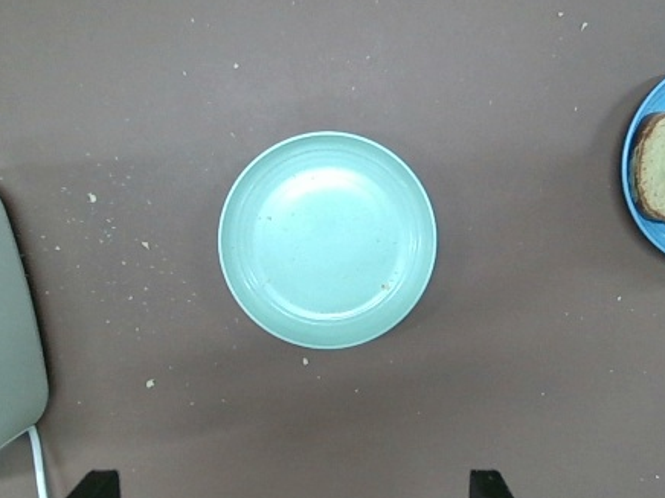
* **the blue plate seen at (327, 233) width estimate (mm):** 198
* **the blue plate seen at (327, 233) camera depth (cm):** 55.5
